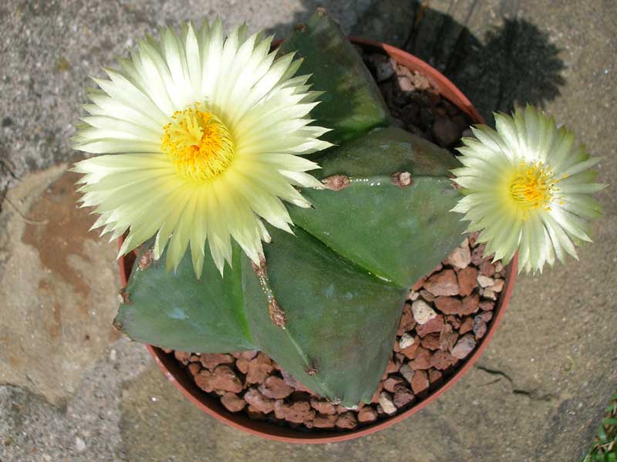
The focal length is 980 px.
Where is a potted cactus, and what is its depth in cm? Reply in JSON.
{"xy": [313, 226], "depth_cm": 24.1}
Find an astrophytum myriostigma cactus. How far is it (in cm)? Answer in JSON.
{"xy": [328, 247], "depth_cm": 24.5}
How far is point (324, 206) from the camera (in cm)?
23.8
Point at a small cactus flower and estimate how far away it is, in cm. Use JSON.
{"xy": [198, 145], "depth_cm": 23.0}
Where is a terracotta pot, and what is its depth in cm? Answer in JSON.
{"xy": [319, 436], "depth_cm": 31.1}
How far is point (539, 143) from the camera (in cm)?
25.0
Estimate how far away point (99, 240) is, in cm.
36.5
